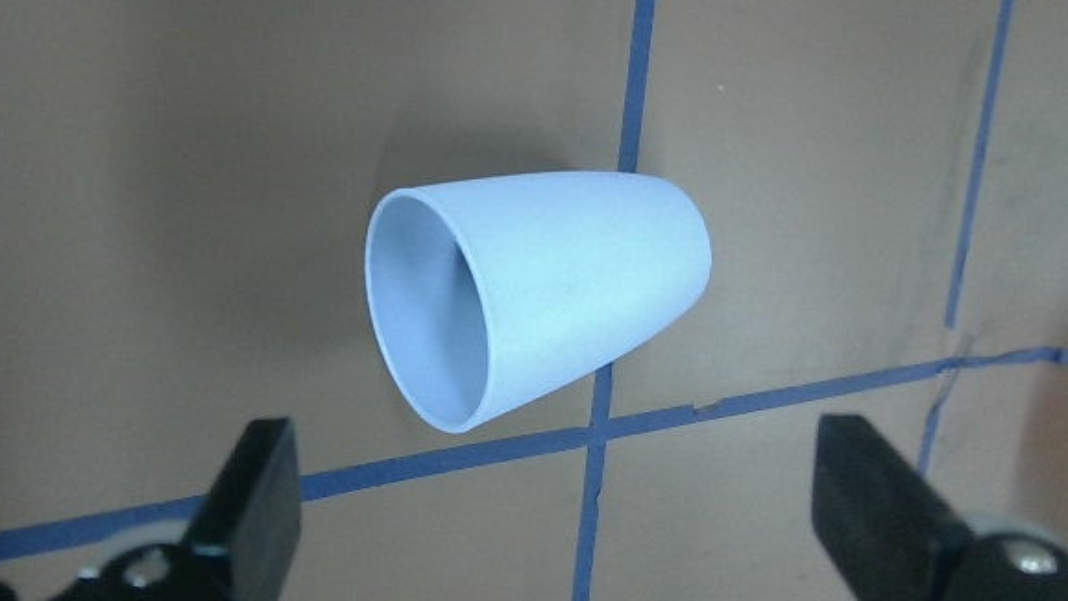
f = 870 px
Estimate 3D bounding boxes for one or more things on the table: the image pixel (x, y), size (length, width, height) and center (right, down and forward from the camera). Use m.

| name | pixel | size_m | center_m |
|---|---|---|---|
| light blue plastic cup | [488, 298] | [0.111, 0.071, 0.079] | [0.000, -0.017, 0.291] |

